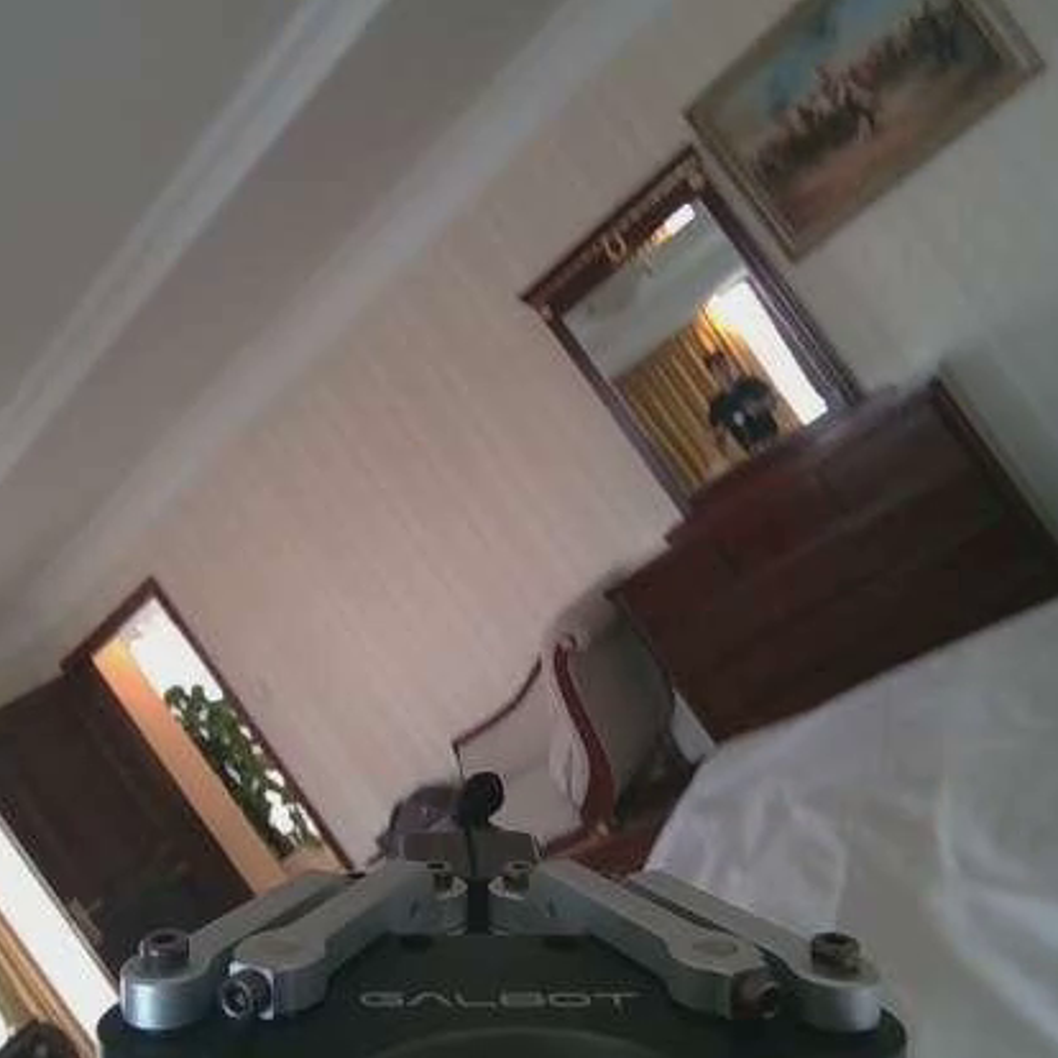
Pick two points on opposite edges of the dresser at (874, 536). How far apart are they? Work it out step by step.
Physical size ≈ 112.6 cm
Opposite edges: (649, 641), (1006, 476)
Apparent size = √((1006 − 649)² + (641 − 476)²) = 393 px
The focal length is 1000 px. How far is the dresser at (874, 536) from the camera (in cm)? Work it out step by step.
Distance from the camera = focal length × physical size / apparent size = 1000 × 112.6 / 393 = 286.5 cm
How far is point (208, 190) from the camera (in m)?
2.925
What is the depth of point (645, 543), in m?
3.689
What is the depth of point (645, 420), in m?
3.508
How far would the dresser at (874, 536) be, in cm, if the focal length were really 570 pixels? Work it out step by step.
Distance from the camera = focal length × physical size / apparent size = 570 × 112.6 / 393 = 163.3 cm
